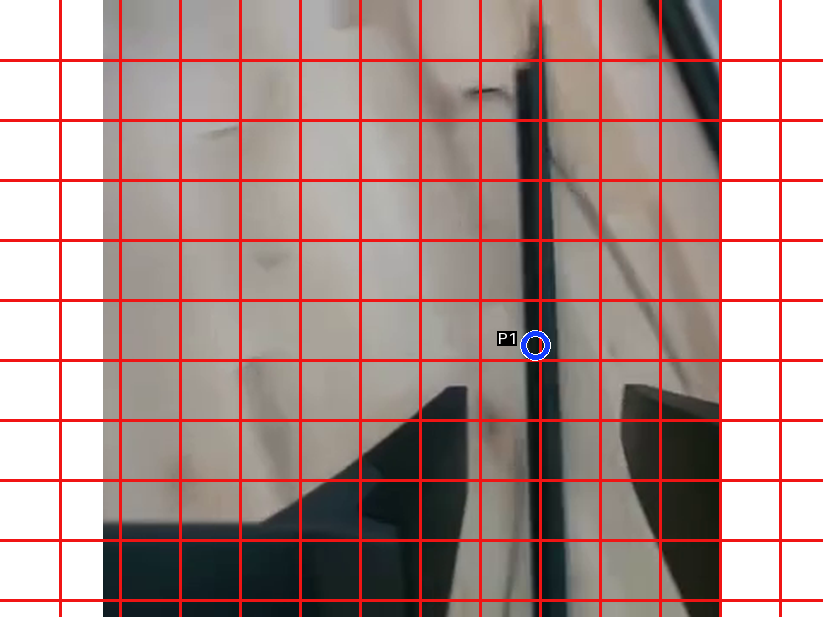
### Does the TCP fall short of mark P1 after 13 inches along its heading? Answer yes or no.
No

